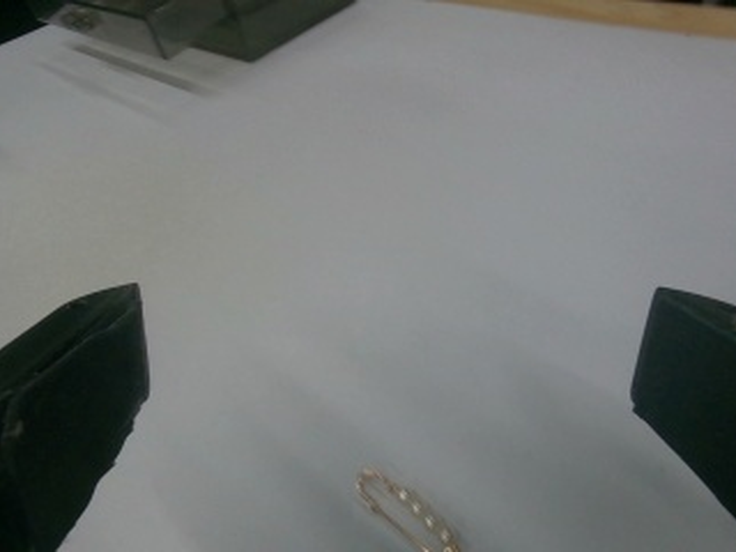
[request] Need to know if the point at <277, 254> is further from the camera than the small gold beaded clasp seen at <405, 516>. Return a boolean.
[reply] True
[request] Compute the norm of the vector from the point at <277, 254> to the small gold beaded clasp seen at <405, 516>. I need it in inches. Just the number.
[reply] 5.3
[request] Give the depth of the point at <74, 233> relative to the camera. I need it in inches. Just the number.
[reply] 10.7
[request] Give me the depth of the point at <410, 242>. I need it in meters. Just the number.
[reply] 0.236
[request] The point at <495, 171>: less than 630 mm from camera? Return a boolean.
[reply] True
